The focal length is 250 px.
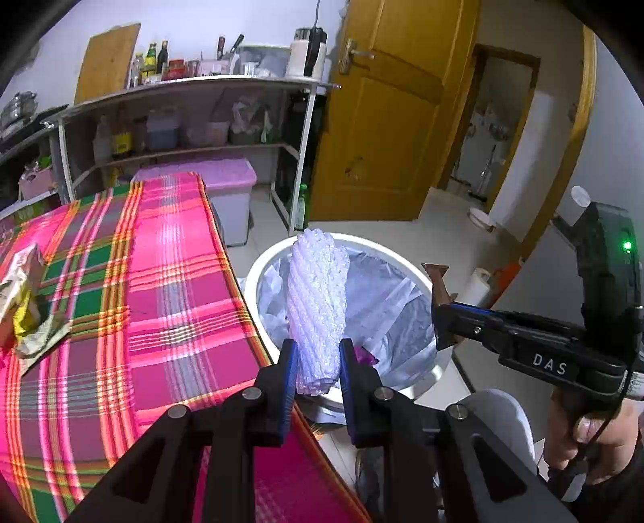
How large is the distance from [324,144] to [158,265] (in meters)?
1.043

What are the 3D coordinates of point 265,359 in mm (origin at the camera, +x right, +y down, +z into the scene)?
(-39, 56, 169)

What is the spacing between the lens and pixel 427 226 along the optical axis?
1620 mm

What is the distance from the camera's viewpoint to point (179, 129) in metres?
0.860

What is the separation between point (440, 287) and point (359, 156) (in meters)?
1.155

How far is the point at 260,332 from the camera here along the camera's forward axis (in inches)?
8.16

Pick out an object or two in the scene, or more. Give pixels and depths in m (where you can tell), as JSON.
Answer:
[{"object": "yellow door", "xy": [386, 121], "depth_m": 1.032}, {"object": "white foam fruit net", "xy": [317, 297]}, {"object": "pink plaid cloth", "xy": [169, 282], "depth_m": 0.201}, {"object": "purple-lidded tub", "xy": [229, 201], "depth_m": 0.879}, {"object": "white trash bin", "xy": [257, 265], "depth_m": 0.271}]

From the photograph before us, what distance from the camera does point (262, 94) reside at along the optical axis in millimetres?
847

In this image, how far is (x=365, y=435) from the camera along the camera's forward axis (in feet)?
0.208

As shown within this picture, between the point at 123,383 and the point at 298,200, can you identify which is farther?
the point at 298,200

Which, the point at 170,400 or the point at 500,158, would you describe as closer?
the point at 170,400

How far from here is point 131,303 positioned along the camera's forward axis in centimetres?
17.2

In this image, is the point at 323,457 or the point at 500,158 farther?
the point at 500,158

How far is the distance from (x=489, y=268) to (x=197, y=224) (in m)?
1.729

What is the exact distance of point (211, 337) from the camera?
172 millimetres

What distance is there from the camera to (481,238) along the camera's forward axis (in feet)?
5.719

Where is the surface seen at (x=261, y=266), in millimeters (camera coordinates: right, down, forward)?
(-65, -17, 273)

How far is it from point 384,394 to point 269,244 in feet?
3.625
